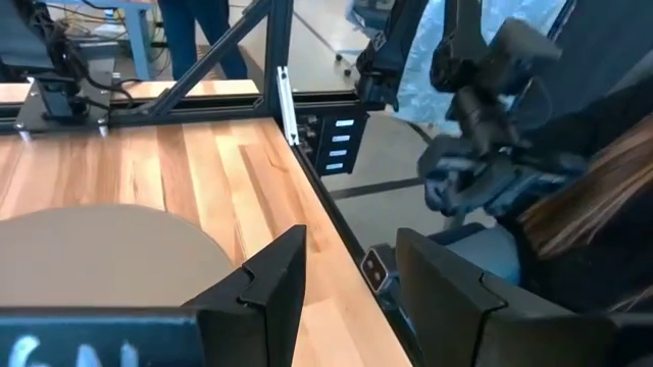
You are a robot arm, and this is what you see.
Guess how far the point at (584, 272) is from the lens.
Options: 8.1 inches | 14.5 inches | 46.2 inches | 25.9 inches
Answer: 25.9 inches
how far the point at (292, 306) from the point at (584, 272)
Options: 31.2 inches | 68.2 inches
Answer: 31.2 inches
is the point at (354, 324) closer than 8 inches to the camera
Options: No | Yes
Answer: No
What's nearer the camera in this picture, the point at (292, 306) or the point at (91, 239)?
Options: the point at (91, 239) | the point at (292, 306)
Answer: the point at (292, 306)
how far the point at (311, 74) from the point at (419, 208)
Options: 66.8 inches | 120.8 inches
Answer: 66.8 inches
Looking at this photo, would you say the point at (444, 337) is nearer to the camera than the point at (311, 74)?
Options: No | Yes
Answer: Yes
